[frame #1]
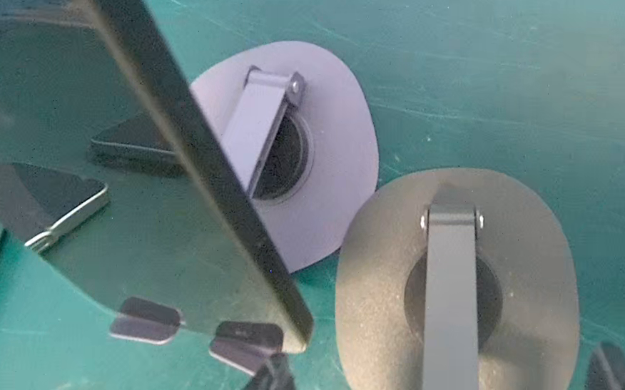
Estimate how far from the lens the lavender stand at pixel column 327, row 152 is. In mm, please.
186
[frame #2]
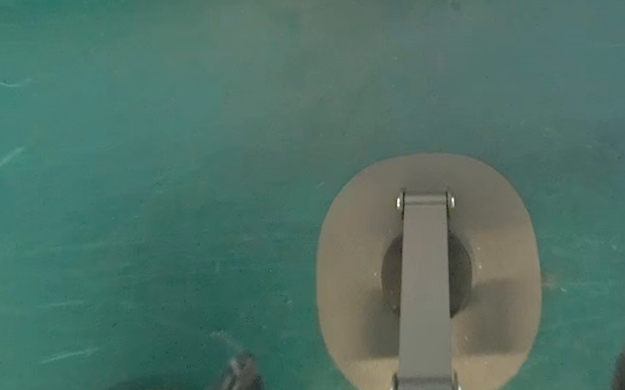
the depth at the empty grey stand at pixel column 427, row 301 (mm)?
152
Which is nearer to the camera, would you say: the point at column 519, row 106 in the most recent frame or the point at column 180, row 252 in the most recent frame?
point at column 519, row 106 in the most recent frame
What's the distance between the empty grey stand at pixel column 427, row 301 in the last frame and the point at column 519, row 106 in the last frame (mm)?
80
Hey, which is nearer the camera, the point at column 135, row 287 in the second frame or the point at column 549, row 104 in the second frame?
point at column 549, row 104 in the second frame
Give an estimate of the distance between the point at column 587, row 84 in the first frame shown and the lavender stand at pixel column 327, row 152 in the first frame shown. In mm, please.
100
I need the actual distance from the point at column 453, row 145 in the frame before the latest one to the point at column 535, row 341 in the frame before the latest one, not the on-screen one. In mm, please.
67
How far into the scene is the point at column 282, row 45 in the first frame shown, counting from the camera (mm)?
196
